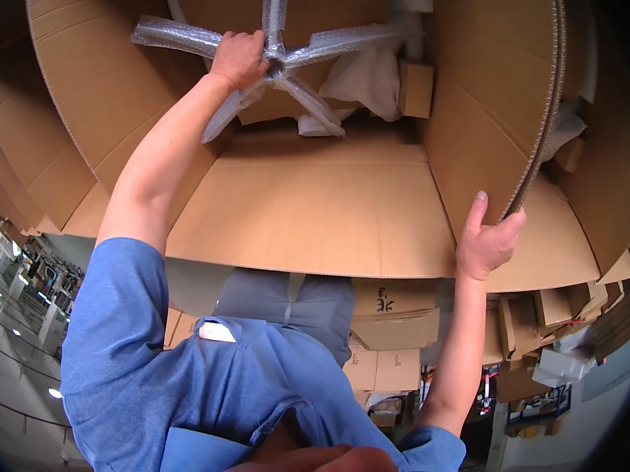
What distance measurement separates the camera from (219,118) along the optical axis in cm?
50.3

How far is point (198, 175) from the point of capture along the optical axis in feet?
2.07

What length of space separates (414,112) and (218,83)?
460 millimetres

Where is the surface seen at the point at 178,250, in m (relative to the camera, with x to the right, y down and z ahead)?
(-0.305, 0.034, 0.481)

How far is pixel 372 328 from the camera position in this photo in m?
1.43

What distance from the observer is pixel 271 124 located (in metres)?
0.81

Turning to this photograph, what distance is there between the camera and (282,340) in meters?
0.33

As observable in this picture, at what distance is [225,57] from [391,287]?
62.26 inches

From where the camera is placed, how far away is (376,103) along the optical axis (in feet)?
1.95

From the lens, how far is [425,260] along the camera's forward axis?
1.388ft

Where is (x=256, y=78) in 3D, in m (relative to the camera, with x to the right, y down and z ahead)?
(-0.094, -0.269, 0.341)

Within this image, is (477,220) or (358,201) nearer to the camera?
(477,220)

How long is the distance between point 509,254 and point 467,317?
11.2 cm

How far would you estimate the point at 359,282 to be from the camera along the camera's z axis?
1.65m

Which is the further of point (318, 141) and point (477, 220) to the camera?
point (318, 141)

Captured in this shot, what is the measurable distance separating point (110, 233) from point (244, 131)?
749mm

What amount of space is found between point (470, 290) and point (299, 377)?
0.879 ft

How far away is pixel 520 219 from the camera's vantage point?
0.24 m

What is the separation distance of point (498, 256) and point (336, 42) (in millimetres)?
448

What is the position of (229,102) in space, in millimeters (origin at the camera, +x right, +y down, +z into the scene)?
(-185, -298, 457)

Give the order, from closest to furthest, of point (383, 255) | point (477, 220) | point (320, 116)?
point (477, 220)
point (383, 255)
point (320, 116)

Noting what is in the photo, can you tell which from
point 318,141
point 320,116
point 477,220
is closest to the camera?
point 477,220

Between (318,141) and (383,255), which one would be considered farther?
(318,141)
